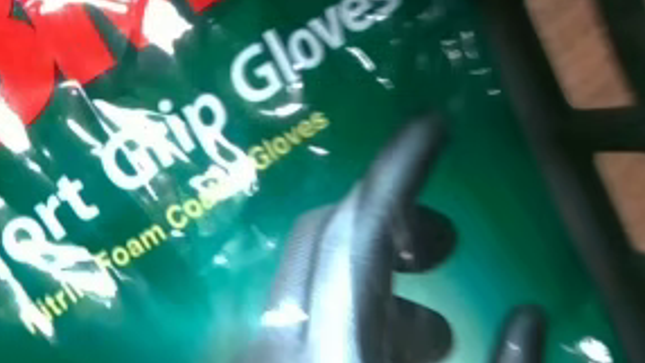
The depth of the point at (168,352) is 127 millimeters.
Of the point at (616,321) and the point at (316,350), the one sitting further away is the point at (616,321).
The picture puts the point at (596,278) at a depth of 175 millimeters.
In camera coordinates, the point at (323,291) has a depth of 139 millimeters.
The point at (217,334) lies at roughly 131 millimeters from the camera.
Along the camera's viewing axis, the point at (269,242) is 135 millimeters out.
